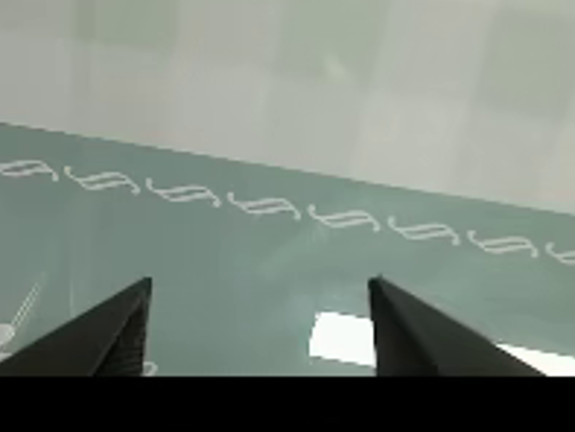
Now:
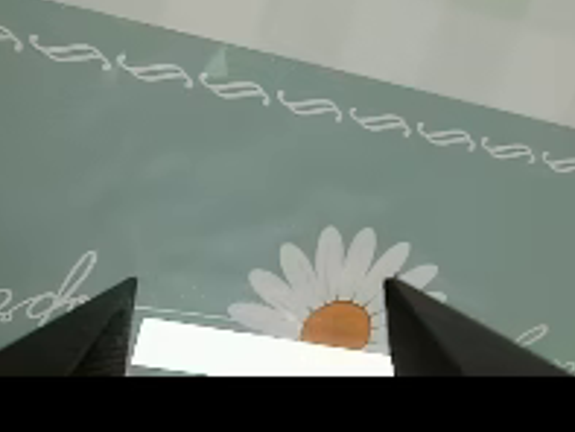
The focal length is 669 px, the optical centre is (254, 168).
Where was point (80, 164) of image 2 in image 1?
[271, 298]
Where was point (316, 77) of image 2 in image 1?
[509, 215]
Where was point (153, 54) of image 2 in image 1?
[339, 201]
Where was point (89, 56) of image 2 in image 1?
[278, 206]
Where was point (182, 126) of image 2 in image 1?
[368, 264]
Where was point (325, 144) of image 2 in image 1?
[519, 277]
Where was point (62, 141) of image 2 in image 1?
[254, 279]
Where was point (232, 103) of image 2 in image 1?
[419, 242]
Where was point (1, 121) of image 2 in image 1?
[200, 263]
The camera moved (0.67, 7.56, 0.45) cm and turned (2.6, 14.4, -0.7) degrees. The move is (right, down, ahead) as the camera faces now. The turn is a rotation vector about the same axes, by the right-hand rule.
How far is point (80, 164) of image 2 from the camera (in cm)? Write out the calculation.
In image 1: (271, 298)
Lens distortion: small
With the camera's turn undone = (271, 298) rotated by (-2.6, -14.4, 0.7) degrees = (98, 333)
Shift in y = 333 - 164 = 169 px
Pixels from centre = 333 - 168 = 165 px
Depth = (focal length * move down - pixels from centre * move ahead) / shift = (669 * 7.56 - 165 * 0.45) / 169 = (5057.64 - 74.25) / 169 = 4983.39 / 169 = 29.5 cm
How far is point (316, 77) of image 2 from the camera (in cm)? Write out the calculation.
In image 1: (509, 215)
Lens distortion: small
With the camera's turn undone = (509, 215) rotated by (-2.6, -14.4, 0.7) degrees = (330, 244)
Shift in y = 244 - 77 = 167 px
Pixels from centre = 244 - 168 = 76 px
Depth = (focal length * move down - pixels from centre * move ahead) / shift = (669 * 7.56 - 76 * 0.45) / 167 = (5057.64 - 34.2) / 167 = 5023.44 / 167 = 30.1 cm
